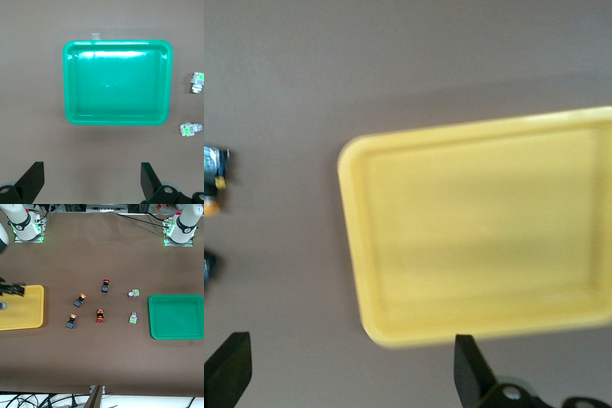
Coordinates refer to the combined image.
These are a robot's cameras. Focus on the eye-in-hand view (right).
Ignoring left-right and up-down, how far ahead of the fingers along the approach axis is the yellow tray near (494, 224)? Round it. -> 0.27 meters more.
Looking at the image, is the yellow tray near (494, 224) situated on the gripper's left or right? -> Confirmed: right.
